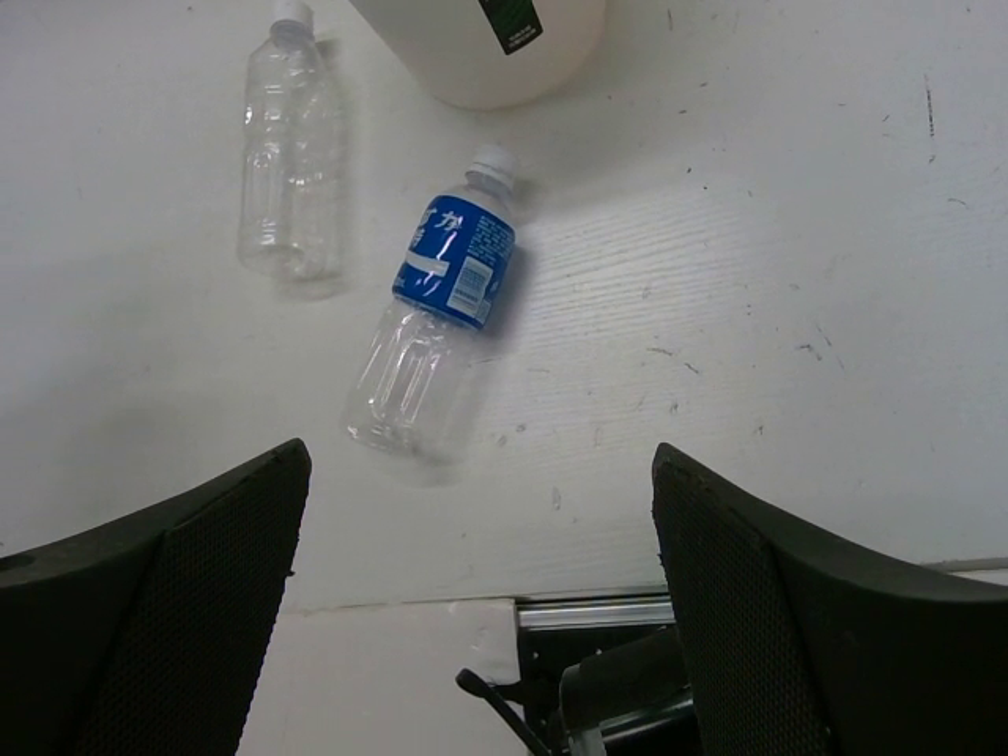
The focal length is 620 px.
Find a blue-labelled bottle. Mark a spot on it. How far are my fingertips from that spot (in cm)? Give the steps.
Where the fingertips would meet: at (478, 456), depth ≈ 14.9 cm
Blue-labelled bottle: at (426, 347), depth ≈ 43.3 cm
Ahead = object depth - fingertip depth = 43.3 - 14.9 = 28.4 cm
Right of the fingertips ≈ -4.9 cm
Down from the fingertips ≈ -4.5 cm
Distance = √(ahead² + right² + down²) = √(28.4² + (-4.9)² + (-4.5)²) = 29.2 cm
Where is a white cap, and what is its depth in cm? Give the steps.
Position in the image: (492, 161)
Edges: (476, 155), (515, 171)
Apparent span = √((515 - 476)² + (171 - 155)²) = 42 px
True span ≈ 2.7 cm
Distance from the camera = focal length · true span / apparent span = 620 · 2.7 / 42 = 39.9 cm
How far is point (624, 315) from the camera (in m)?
0.400
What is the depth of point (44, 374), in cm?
54.6
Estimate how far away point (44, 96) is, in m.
0.592
